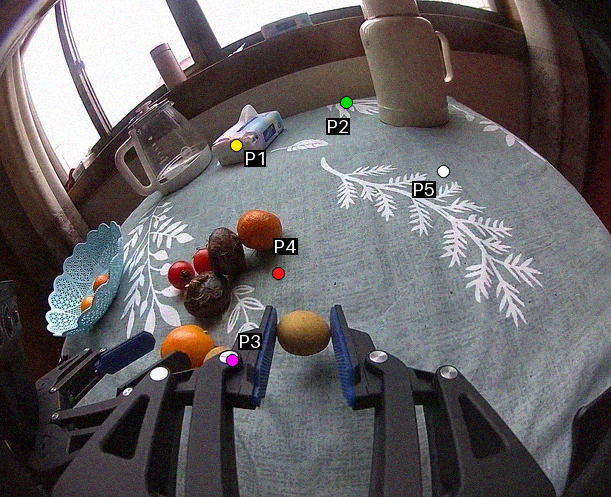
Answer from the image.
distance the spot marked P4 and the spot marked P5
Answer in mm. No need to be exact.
194 mm
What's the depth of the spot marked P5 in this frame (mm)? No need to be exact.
203 mm
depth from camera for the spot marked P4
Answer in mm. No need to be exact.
189 mm
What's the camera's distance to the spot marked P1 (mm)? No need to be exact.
366 mm
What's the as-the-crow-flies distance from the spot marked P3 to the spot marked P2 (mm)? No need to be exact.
527 mm
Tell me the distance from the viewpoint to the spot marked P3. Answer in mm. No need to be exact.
75 mm
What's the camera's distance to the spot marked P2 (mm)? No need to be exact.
435 mm
